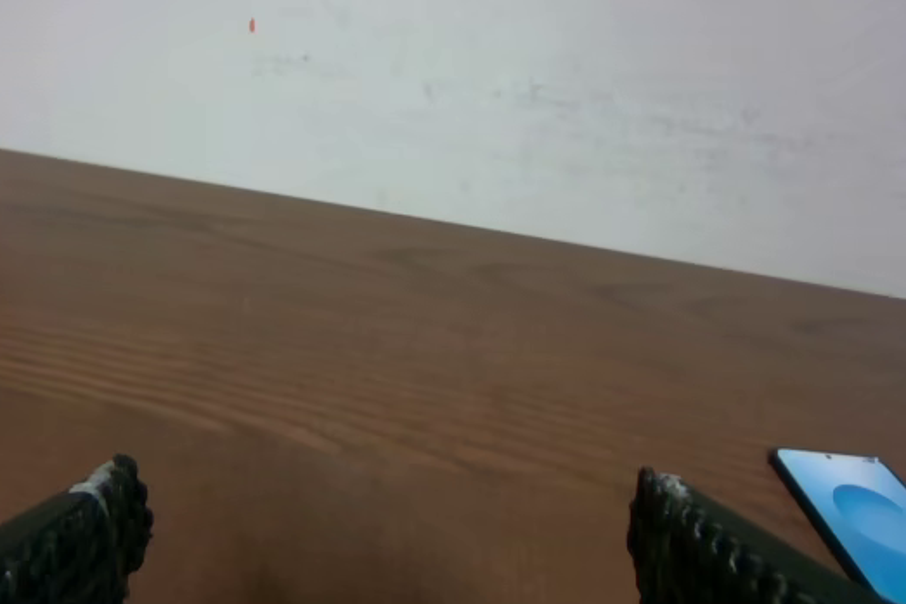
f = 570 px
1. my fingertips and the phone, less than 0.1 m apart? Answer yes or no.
No.
